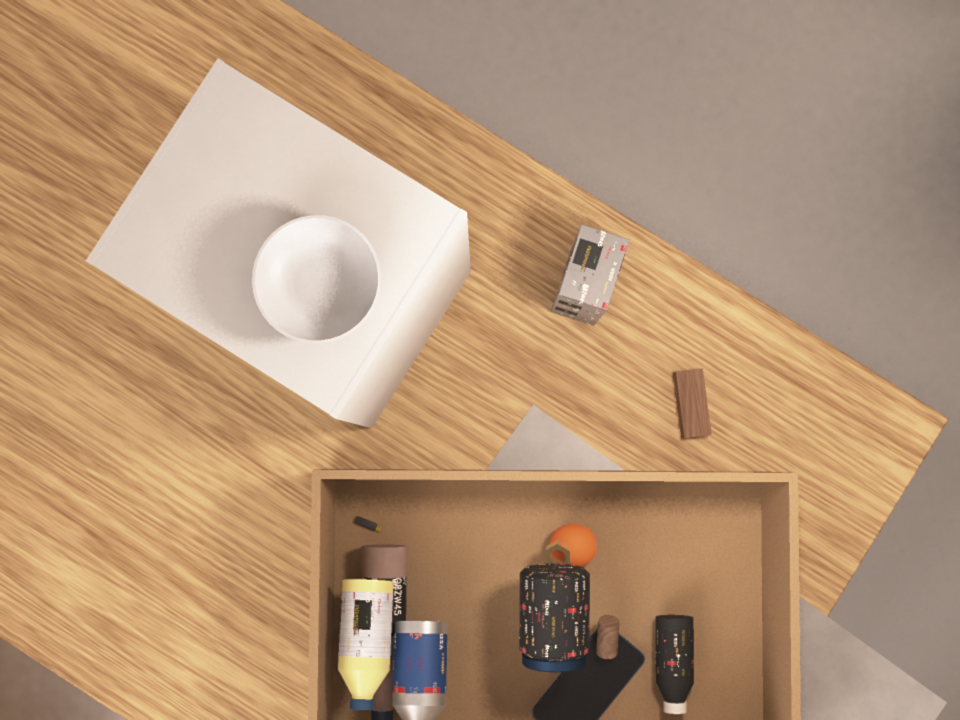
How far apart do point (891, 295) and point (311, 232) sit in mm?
1598

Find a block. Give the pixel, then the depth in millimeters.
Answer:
[692,403], 1789 millimeters

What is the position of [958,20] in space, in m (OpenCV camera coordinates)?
(0.960, -0.681, 2.672)

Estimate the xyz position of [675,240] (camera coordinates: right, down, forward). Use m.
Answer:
(0.388, -0.237, 2.641)

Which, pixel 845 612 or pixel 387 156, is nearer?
pixel 387 156

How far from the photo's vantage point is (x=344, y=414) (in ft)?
4.675

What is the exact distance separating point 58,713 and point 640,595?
1344mm

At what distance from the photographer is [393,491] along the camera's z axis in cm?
180.9

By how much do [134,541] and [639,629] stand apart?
69.4 centimetres

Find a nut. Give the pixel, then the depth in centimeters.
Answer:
[561,547], 172.4 centimeters

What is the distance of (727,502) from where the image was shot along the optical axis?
5.928ft

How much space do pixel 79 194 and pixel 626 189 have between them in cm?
117.2

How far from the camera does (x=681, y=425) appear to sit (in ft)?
5.907

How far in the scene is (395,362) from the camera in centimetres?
160.4

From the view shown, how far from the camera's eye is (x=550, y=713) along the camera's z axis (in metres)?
1.779

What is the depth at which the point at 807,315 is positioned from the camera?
8.627ft

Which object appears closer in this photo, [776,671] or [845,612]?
[776,671]

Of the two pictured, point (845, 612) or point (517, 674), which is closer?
point (517, 674)

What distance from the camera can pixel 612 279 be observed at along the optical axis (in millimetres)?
1636
